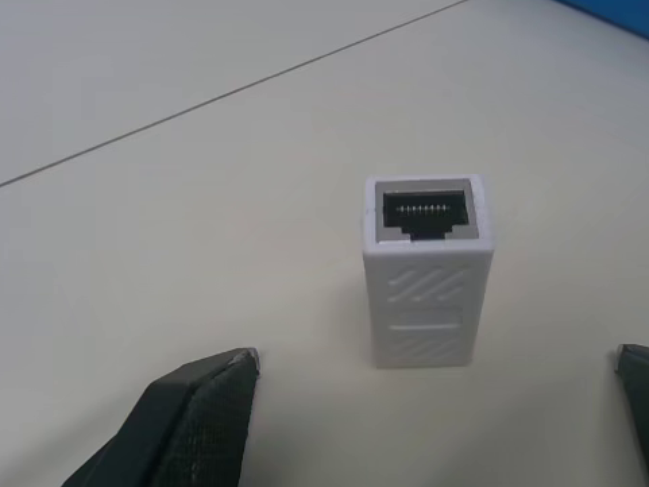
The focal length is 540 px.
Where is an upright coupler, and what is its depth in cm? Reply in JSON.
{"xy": [425, 273], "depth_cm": 9.0}
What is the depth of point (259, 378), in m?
0.109
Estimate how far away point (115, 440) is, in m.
0.064
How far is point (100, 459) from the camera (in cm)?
6.2
